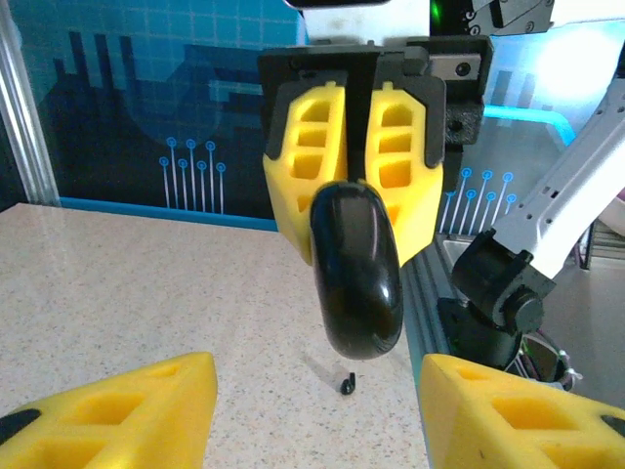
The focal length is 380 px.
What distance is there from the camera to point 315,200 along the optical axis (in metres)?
0.102

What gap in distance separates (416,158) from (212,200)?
0.666 m

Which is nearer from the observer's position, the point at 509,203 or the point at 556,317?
the point at 556,317

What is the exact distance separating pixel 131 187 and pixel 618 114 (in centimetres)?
75.6

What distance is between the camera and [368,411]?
37.9 cm

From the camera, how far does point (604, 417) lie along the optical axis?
0.062m

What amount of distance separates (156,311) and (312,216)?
1.465ft

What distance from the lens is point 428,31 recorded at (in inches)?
6.32

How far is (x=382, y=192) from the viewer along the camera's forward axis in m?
0.120

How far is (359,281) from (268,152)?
2.64 inches

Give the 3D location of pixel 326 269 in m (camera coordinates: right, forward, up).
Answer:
(0.003, 0.090, -0.008)

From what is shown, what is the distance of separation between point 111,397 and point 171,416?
0.013 m

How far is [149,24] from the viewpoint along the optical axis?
609 millimetres

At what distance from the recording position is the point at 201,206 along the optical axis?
0.755 meters

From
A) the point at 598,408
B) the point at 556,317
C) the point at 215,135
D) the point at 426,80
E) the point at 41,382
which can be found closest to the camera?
the point at 598,408

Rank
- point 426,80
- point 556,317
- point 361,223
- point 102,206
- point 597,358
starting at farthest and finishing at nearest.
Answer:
point 102,206
point 556,317
point 597,358
point 426,80
point 361,223

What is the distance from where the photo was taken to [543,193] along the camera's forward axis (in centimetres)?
36.3

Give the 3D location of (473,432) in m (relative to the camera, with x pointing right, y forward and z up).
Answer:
(0.027, 0.063, -0.033)

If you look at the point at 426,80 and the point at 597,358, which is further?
the point at 597,358

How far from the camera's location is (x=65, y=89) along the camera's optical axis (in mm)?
670

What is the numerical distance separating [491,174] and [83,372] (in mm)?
669

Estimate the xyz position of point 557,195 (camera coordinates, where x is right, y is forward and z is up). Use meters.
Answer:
(0.229, 0.352, 0.036)

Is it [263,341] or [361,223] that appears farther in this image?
[263,341]
